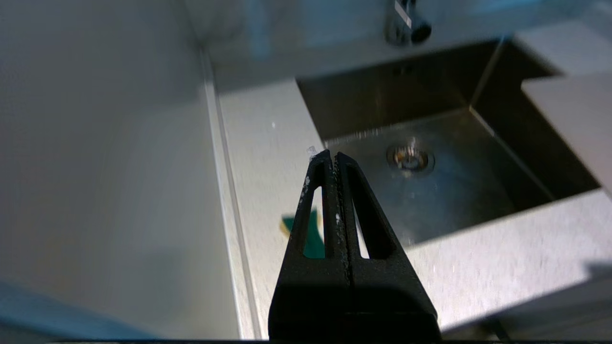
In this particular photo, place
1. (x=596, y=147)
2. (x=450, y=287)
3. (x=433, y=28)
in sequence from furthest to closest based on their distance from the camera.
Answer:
(x=433, y=28) > (x=596, y=147) > (x=450, y=287)

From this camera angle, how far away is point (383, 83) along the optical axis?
2.260 ft

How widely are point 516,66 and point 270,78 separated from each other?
0.537m

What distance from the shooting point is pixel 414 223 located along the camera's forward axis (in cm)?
65.9

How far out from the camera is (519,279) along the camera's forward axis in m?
0.379

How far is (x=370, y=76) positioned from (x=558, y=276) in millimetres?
475

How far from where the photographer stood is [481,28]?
0.720 metres

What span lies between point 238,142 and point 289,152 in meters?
0.091

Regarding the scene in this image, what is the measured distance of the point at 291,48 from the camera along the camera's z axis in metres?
0.670

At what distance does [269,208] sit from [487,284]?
0.299 metres

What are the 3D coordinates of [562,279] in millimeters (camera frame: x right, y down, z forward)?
(313, 125, 376)

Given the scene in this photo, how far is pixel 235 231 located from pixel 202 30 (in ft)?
1.316

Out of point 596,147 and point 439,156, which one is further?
point 439,156

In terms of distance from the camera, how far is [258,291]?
384 mm

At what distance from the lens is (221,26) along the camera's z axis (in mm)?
591

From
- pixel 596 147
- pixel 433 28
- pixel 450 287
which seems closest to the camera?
pixel 450 287

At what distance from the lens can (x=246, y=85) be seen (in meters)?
0.618

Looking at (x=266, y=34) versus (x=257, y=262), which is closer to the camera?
(x=257, y=262)

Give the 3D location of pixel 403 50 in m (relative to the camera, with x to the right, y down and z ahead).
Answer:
(0.206, -0.267, 0.653)

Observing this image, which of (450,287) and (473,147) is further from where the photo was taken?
(473,147)

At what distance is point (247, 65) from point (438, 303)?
55.1cm

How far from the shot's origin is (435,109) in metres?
0.800

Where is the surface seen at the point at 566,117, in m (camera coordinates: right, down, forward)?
(0.492, -0.112, 0.580)
